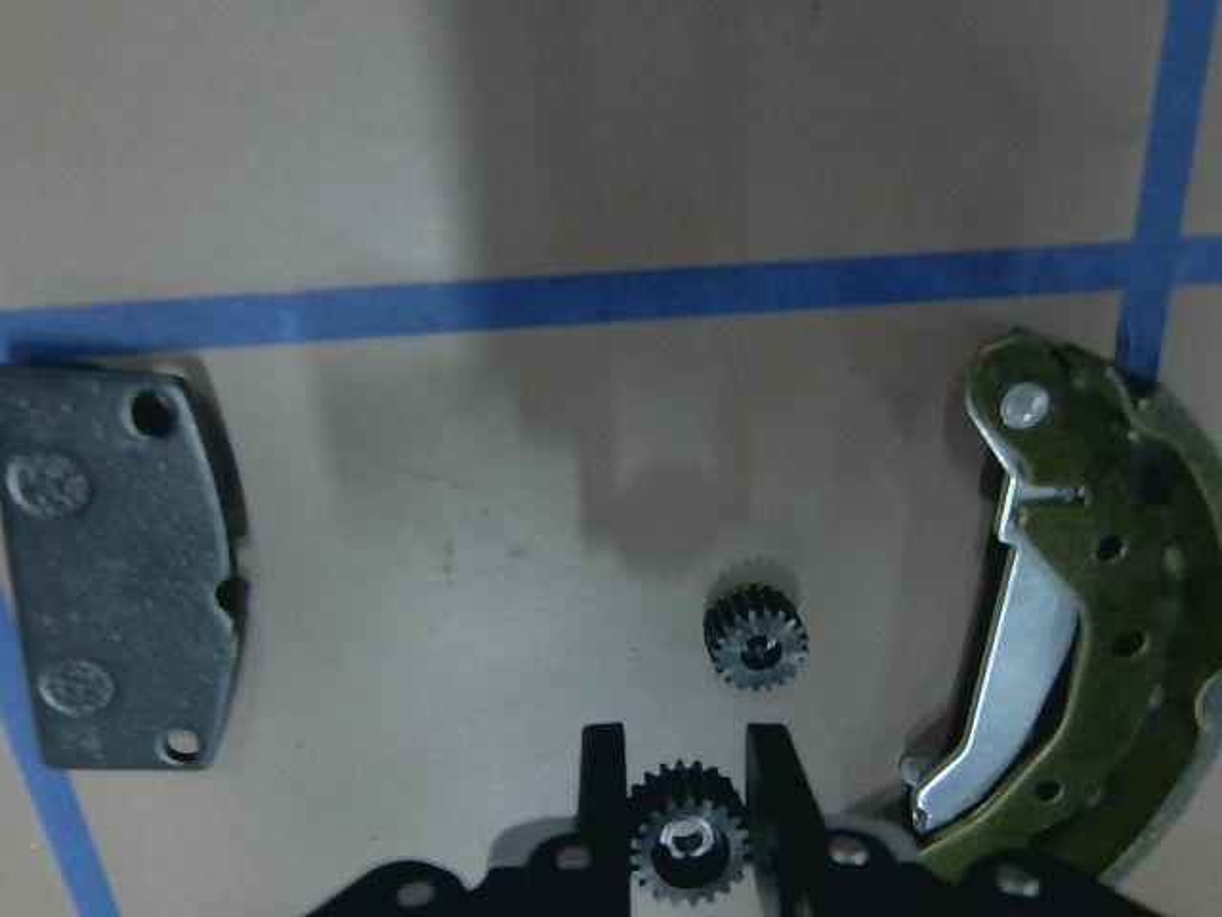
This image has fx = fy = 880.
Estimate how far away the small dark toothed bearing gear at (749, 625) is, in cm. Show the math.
Real span: about 2.2 cm
Opposite edges: (733, 591), (777, 685)
Span in the image = sqrt((777 - 733)^2 + (685 - 591)^2) = 104 px
Depth = focal length * real span / span in the image = 880 * 2.2 / 104 = 18.6 cm
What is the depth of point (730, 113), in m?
0.15
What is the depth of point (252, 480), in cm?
17.1
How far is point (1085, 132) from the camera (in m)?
0.16
